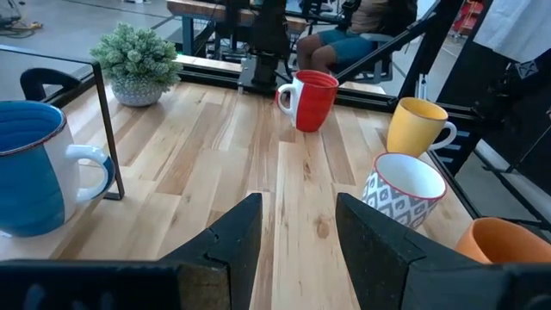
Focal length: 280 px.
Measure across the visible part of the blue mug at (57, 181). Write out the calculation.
Actual size ≈ 11.2 cm
Edge pixels: (57, 108), (57, 227)
Apparent size = 227 - 108 = 119 px
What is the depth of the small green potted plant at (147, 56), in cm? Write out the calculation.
Actual size ≈ 12.8 cm
Edge pixels: (108, 79), (171, 43)
Apparent size = sqrt((171 - 108)^2 + (79 - 43)^2) = 73 px
Distance = focal length * actual size / apparent size = 280 * 12.8 / 73 = 49.1 cm
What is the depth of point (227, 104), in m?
0.63
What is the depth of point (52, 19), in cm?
357.1
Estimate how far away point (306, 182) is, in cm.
45.0
